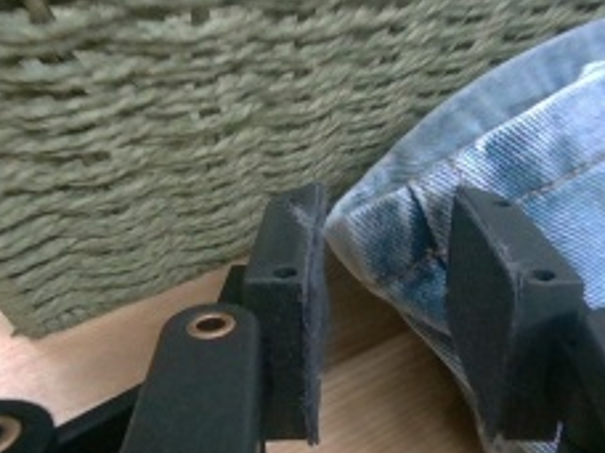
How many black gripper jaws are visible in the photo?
Two jaws.
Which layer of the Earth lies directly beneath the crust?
The mantle lies directly beneath the Earth's crust.
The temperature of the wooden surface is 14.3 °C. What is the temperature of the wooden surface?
The temperature of the wooden surface is 14.3 °C.
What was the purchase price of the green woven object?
The photo cannot show its price.
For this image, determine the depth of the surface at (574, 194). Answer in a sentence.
In this image, the depth of the surface at (574, 194) is roughly 4.3 inches.
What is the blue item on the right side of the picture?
A folded piece of denim.
